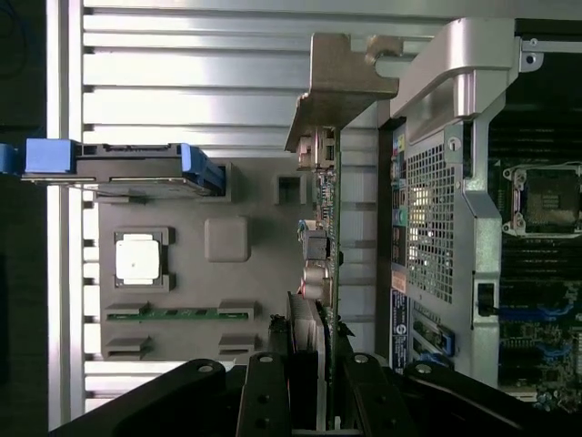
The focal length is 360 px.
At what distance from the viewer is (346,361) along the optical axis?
0.109m

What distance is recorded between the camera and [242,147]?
37.5cm

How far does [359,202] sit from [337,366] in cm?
27.6

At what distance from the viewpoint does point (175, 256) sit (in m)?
0.368

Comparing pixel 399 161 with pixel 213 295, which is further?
pixel 213 295

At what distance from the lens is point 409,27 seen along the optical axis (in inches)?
14.84

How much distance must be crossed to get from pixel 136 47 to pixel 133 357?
31.3 centimetres

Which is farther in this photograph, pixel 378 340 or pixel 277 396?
pixel 378 340

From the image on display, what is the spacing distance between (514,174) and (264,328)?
0.300 metres

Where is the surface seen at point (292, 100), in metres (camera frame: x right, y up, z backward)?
(0.002, 0.128, -0.375)

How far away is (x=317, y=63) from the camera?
0.096 m

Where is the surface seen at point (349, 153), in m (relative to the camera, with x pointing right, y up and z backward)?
(0.063, 0.073, -0.379)

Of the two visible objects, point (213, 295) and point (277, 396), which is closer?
point (277, 396)

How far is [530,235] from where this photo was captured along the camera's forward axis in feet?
1.198

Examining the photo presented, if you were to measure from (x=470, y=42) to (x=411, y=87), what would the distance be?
0.213 feet

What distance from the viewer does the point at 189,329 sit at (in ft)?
1.211

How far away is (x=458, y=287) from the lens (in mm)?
231
